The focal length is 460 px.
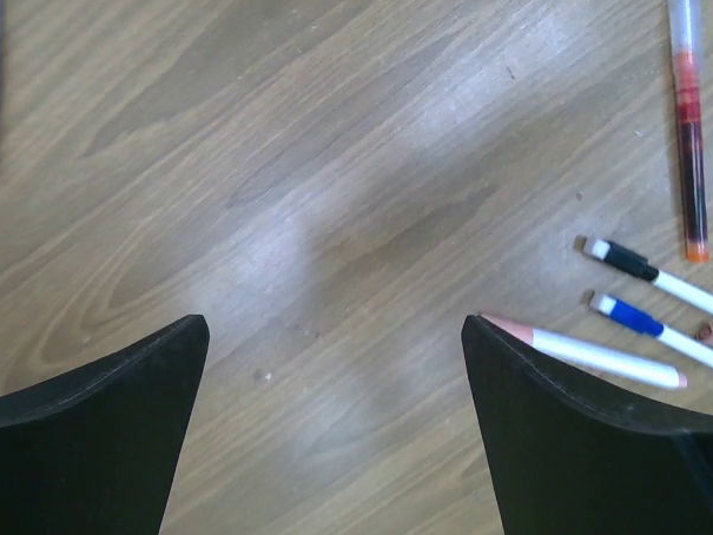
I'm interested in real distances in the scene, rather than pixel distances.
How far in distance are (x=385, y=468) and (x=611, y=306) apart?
6.37 inches

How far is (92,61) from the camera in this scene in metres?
0.255

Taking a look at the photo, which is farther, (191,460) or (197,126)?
(191,460)

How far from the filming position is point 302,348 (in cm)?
27.4

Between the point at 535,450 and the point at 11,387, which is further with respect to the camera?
the point at 11,387

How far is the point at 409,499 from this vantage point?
0.286 meters

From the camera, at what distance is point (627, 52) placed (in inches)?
9.69

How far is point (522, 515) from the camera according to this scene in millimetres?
100

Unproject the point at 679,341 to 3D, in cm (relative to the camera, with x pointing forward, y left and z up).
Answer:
(25.7, -18.1, -4.1)

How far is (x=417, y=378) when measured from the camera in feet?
0.902

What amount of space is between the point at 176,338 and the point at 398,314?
163mm

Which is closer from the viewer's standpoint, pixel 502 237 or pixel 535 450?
pixel 535 450

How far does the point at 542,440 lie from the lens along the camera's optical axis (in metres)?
0.088

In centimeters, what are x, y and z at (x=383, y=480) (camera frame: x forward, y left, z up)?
(28.5, -1.7, -13.2)

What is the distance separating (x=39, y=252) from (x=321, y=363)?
0.592 feet

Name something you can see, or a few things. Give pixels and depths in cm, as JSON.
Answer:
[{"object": "blue-capped marker", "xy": [642, 322], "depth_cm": 25.3}, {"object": "black-capped marker", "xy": [633, 263], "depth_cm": 24.8}, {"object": "pink-capped marker", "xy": [598, 356], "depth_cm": 26.2}, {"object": "red pen", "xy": [688, 133], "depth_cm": 24.4}]

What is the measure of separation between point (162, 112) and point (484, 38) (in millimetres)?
183

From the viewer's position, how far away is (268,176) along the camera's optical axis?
261 mm
